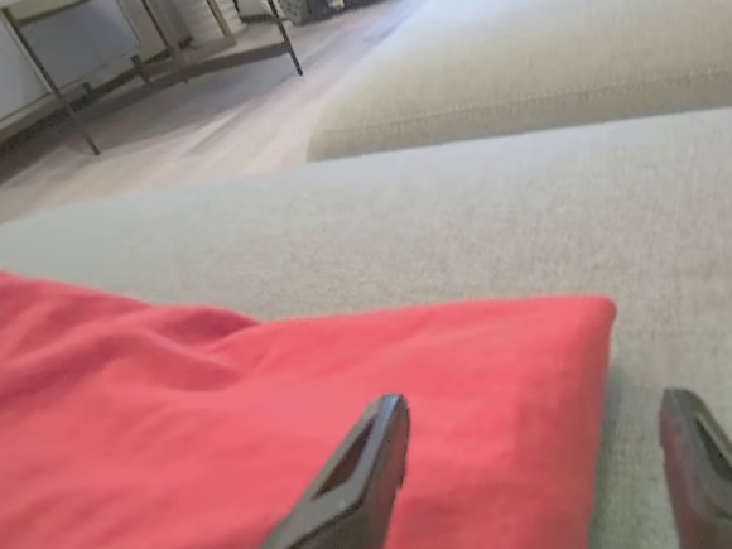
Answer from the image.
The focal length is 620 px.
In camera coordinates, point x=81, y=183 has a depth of two thousand eighty-eight millimetres.
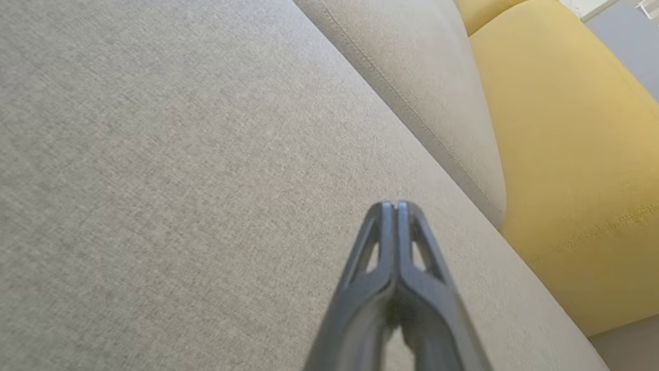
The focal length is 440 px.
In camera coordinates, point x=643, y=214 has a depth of six hundred fifty-four millimetres.
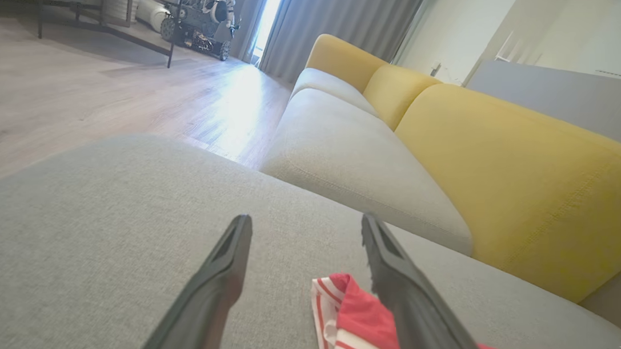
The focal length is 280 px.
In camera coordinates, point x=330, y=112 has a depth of one thousand one hundred four millimetres.
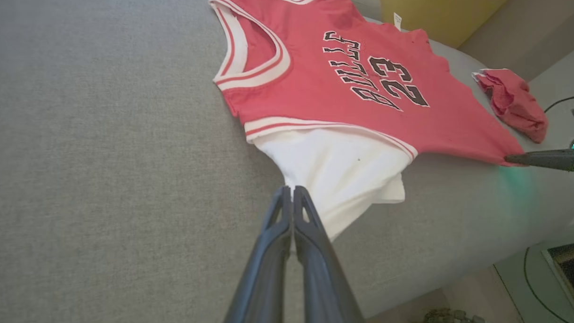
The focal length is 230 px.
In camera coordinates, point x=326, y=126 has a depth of one hundred ninety millimetres.
